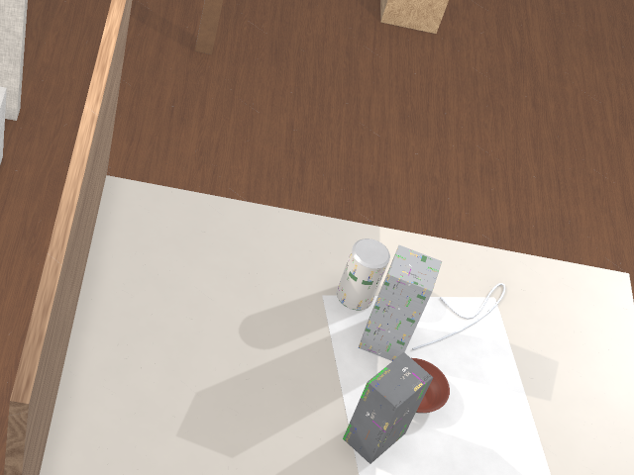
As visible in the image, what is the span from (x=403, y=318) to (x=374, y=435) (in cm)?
21.2

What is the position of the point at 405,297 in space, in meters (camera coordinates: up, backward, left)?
(-0.096, -2.036, -0.141)

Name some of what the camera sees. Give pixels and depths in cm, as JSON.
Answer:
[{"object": "box", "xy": [400, 303], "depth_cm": 204.8}]

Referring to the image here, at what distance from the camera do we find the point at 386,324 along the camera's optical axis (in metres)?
2.09

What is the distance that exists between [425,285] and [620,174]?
1.97 meters

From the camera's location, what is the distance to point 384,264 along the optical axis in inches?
83.87

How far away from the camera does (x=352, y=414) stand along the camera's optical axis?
206.1cm

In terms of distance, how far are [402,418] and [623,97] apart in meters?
2.39

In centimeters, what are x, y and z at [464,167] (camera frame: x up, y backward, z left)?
(20.2, -368.6, -42.5)

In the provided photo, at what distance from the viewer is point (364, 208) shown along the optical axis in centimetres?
348.6

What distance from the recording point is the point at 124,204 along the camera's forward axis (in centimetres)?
225.3

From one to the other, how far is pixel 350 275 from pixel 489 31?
2.19 meters

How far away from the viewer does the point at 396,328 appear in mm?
2091

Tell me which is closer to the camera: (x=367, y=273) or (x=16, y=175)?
(x=367, y=273)

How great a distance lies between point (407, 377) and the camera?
193.1cm

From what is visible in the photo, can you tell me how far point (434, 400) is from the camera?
82.94 inches

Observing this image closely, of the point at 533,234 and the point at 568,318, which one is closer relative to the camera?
the point at 568,318

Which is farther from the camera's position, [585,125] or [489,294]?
[585,125]
